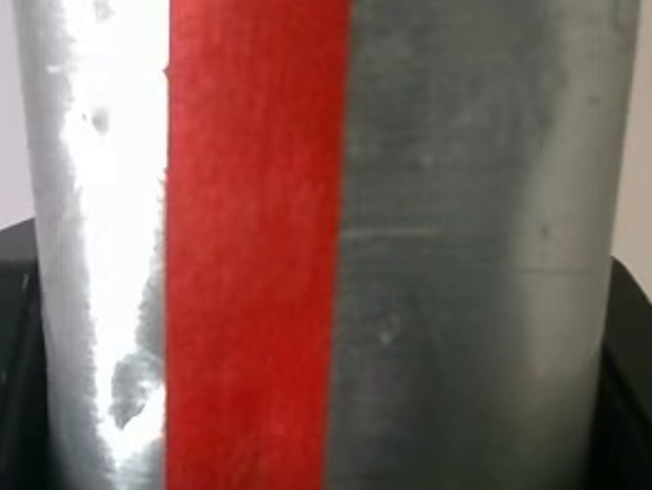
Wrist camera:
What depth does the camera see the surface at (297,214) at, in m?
Around 0.056m.

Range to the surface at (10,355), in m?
Around 0.063m.

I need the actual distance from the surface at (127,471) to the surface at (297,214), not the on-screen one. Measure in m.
Around 0.022m.

